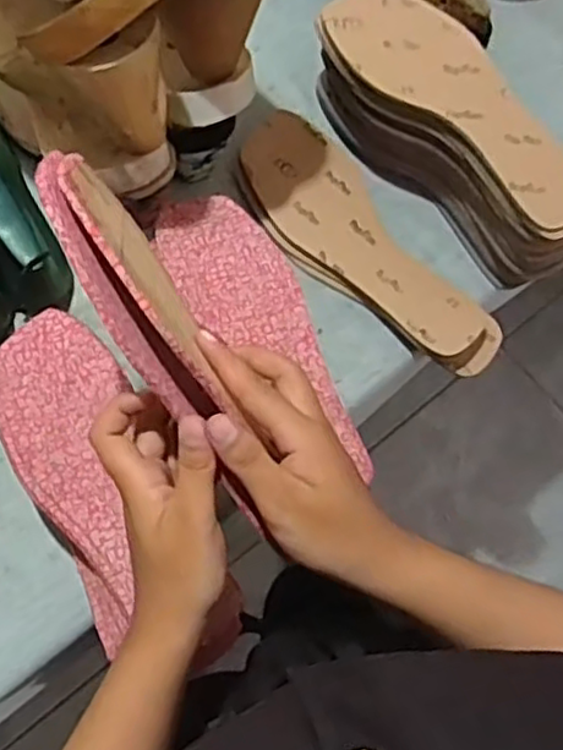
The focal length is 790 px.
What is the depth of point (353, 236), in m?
0.63
